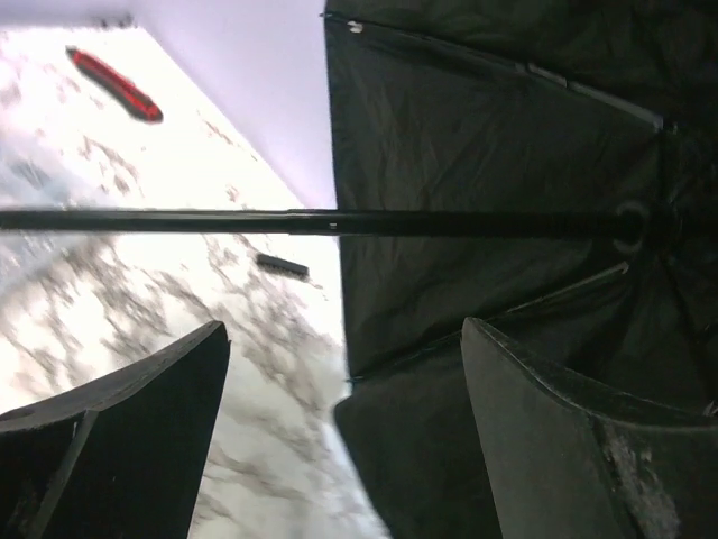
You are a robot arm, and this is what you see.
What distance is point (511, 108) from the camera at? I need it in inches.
13.6in
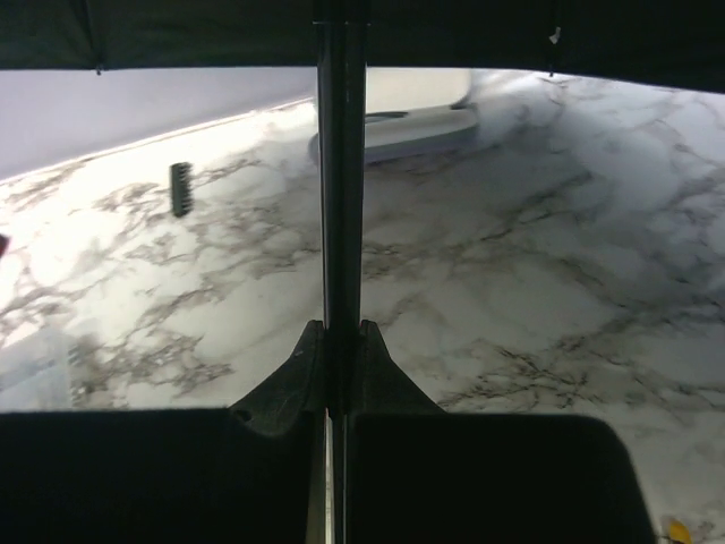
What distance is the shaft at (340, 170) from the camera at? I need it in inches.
3.9in
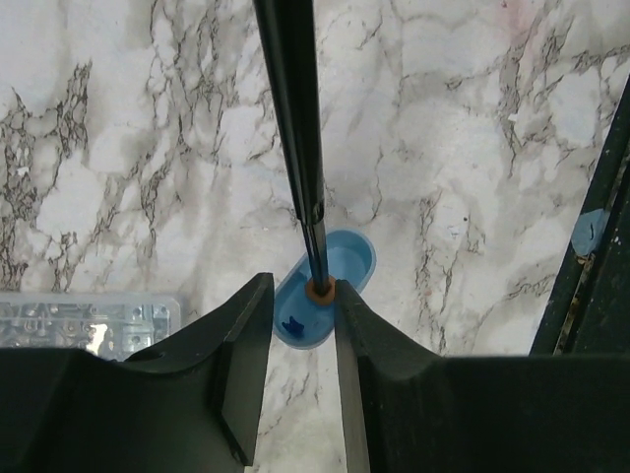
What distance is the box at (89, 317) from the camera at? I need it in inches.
10.9in
